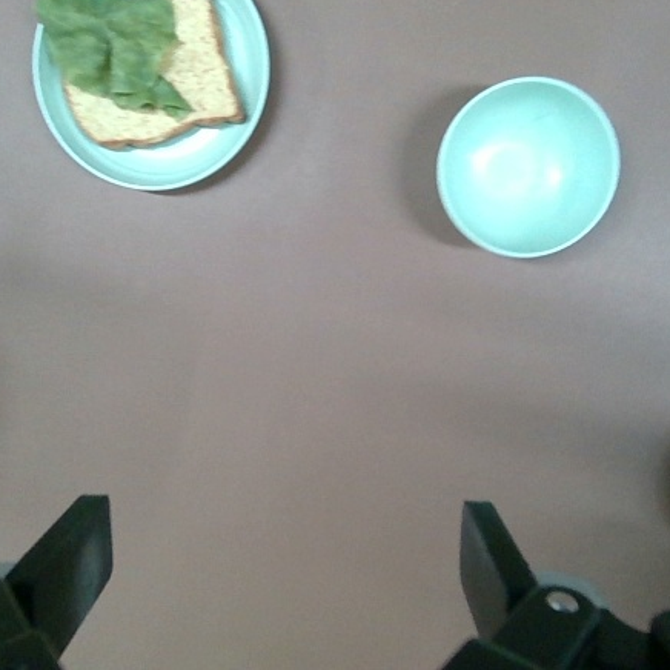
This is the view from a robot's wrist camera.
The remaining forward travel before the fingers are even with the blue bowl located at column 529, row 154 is 34 cm.
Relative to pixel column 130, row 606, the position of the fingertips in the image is higher.
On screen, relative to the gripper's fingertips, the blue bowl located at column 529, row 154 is higher.
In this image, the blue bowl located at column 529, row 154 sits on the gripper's right.
